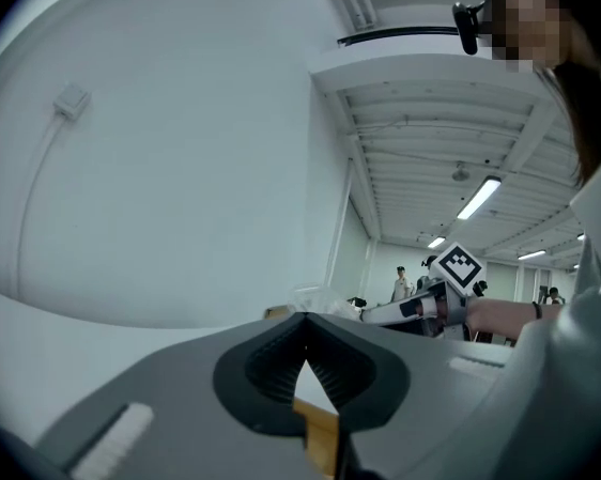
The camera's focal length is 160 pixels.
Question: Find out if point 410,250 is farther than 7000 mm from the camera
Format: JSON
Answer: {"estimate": false}

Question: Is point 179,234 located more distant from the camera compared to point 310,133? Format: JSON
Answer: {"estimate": false}

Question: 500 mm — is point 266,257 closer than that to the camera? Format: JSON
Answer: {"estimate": false}

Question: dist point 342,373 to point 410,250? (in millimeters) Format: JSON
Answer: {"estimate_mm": 5304}

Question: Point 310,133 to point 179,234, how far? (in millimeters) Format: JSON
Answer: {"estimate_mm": 1080}

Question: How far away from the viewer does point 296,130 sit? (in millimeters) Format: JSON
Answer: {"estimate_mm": 917}

